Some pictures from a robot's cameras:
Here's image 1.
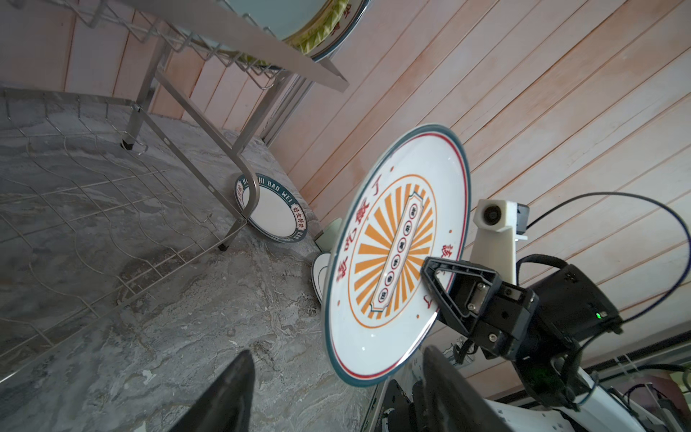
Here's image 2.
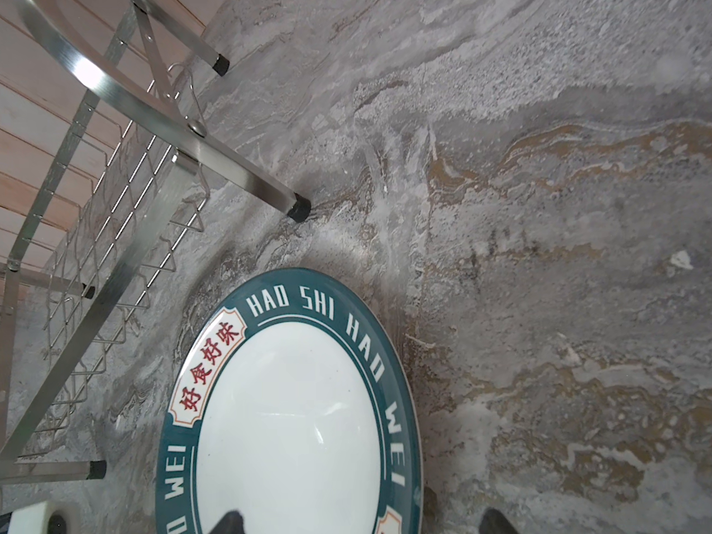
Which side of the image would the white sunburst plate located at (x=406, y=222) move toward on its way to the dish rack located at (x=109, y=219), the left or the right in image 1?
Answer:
left
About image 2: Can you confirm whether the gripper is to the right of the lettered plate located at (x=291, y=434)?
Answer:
yep
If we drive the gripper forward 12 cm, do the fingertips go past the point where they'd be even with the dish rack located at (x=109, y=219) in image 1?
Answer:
nope
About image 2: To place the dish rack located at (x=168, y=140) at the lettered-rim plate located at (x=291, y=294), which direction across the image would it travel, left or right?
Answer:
right
